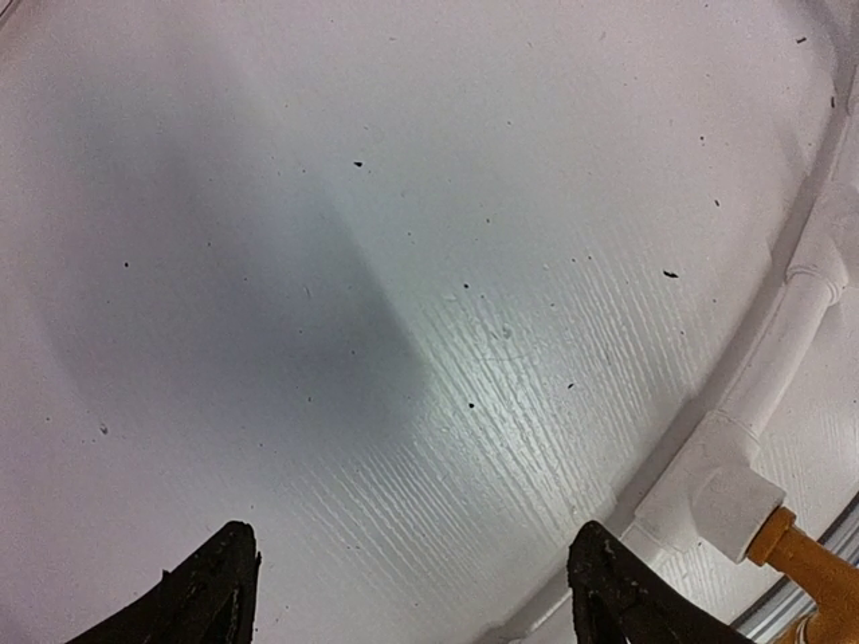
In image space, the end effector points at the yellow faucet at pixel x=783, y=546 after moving down.
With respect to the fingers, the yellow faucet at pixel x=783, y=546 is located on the right.
